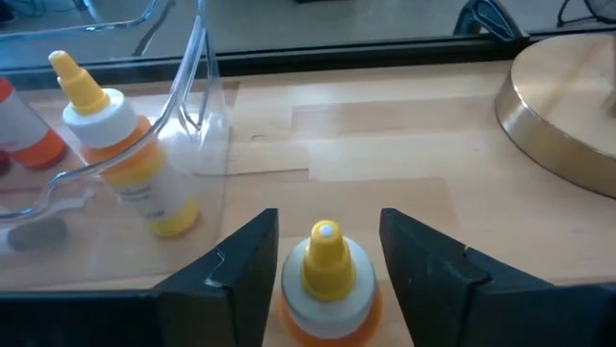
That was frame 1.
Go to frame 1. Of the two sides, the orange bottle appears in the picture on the left.
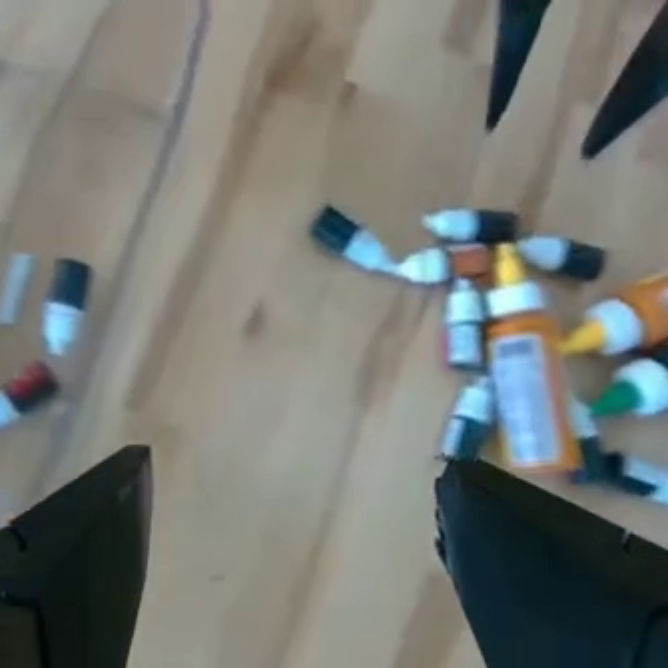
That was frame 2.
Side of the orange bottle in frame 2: right.
